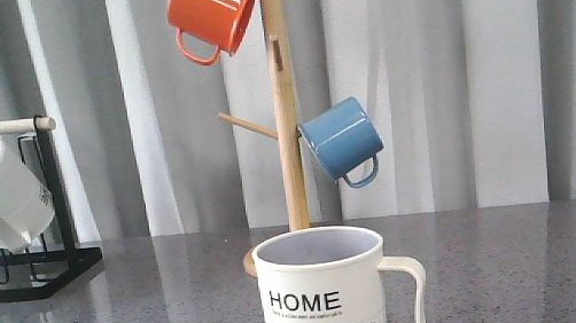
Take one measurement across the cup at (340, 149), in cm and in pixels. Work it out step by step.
True span: about 6.8 cm
Edge pixels: (319, 162), (375, 130)
Apparent span = sqrt((375 - 319)^2 + (162 - 130)^2) = 64 px
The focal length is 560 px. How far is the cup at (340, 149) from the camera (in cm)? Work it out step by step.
Distance from the camera = focal length * true span / apparent span = 560 * 6.8 / 64 = 59.5 cm
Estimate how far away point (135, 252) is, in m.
0.709
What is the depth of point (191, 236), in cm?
76.9
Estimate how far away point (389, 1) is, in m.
0.699
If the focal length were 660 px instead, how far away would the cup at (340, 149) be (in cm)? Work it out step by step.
Distance from the camera = focal length * true span / apparent span = 660 * 6.8 / 64 = 70.1 cm
